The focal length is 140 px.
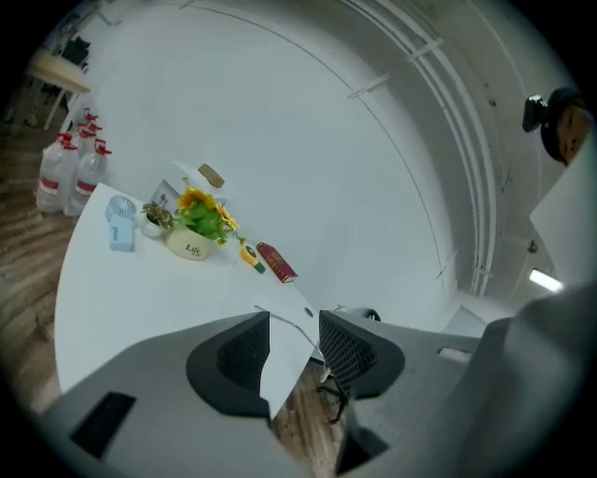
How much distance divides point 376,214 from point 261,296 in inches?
44.79

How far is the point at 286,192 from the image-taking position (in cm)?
95.6

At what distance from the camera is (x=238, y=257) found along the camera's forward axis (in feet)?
1.905

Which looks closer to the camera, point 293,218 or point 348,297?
point 293,218

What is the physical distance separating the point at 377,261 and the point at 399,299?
0.795 metres

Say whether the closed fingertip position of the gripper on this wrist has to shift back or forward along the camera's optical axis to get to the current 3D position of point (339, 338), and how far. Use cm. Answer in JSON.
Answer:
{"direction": "back", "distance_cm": 3.0}

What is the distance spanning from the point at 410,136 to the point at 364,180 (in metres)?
0.852

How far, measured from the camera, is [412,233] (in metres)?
1.291

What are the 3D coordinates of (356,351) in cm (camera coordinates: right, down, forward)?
(3.3, 6.1, 6.3)

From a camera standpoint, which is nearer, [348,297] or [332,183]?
[332,183]

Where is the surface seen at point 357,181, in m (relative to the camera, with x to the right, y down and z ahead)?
(0.481, -0.481, 1.030)

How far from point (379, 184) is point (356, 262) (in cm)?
72.4

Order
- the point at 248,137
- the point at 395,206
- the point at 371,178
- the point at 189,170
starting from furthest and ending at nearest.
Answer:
1. the point at 395,206
2. the point at 371,178
3. the point at 248,137
4. the point at 189,170

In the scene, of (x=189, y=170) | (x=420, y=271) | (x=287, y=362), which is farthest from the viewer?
(x=420, y=271)

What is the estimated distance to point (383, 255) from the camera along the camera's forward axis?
1264mm

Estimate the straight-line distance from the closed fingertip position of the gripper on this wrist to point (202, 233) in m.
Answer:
0.350

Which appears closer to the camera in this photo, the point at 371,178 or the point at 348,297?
the point at 371,178

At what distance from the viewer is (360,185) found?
1042mm

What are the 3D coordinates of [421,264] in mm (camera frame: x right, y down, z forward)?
(1577, 298, 1450)

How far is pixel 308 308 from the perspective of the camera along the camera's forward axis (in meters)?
0.739

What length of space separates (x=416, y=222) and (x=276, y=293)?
160.5 cm

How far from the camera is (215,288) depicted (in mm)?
343

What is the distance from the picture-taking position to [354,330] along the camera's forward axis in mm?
70

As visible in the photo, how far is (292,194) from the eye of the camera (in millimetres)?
966

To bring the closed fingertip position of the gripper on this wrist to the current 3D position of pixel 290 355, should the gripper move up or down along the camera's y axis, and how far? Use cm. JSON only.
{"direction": "down", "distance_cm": 27.5}

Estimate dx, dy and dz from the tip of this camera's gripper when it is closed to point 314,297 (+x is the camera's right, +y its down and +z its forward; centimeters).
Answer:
(14.7, 45.5, 111.1)

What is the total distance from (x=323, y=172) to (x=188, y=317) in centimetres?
107.5
